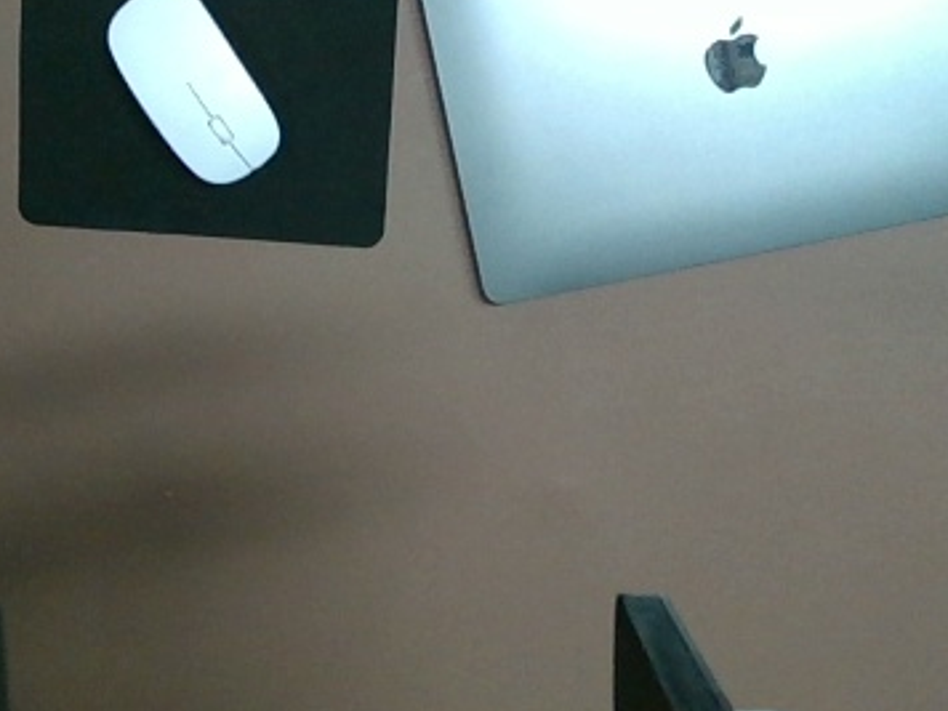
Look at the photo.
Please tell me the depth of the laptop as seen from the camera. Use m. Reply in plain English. Estimated at 0.536 meters.
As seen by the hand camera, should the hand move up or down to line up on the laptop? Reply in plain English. That's a move up.
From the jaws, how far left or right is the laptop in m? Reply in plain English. Should be 0.195 meters to the right.
